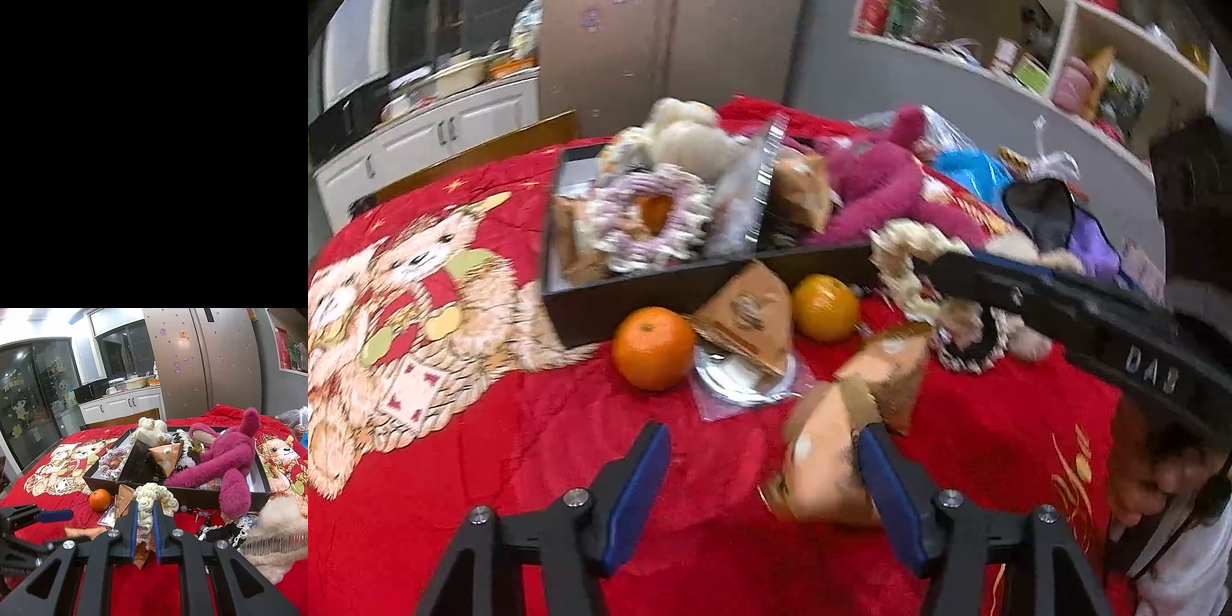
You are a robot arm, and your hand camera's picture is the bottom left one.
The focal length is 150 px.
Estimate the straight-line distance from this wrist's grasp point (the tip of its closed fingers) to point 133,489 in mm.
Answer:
83

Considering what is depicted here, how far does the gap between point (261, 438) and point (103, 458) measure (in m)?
0.381

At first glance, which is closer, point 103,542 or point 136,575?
point 103,542

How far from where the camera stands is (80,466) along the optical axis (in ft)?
1.197

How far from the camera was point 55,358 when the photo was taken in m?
1.376

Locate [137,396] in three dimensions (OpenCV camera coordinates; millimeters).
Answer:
(-189, -801, 1645)

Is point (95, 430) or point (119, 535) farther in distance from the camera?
point (95, 430)

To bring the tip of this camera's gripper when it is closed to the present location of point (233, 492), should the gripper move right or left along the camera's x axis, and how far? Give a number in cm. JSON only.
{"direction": "right", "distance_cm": 8.7}

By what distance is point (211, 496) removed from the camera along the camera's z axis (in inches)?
6.92

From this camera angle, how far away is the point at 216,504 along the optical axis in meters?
0.183

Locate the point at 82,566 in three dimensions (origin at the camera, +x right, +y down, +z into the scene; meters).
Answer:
(-0.039, 0.059, 0.059)

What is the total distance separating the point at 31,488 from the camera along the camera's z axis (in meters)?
0.317

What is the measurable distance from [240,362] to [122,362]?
1.739 m

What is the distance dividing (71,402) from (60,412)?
280 mm

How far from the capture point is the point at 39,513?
15.0 centimetres

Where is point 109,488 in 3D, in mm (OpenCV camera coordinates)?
(-77, 46, 240)

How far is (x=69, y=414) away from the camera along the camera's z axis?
189.4 centimetres

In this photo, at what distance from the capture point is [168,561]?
65mm

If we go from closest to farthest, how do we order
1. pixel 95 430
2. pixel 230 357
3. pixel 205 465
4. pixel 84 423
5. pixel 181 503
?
pixel 205 465 < pixel 181 503 < pixel 95 430 < pixel 230 357 < pixel 84 423

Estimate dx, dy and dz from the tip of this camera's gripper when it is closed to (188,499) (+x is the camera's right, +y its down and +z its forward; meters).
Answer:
(0.054, 0.010, 0.065)

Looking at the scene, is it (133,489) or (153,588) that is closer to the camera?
(153,588)

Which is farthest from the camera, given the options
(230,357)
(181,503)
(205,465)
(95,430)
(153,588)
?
(230,357)

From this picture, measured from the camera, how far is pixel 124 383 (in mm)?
1770

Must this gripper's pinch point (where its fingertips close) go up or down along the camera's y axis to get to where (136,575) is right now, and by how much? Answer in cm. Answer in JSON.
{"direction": "down", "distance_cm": 9.2}

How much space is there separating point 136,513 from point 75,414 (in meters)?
2.425

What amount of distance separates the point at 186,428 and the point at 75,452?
14.74 inches

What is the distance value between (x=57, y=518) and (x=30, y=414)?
1.864 m
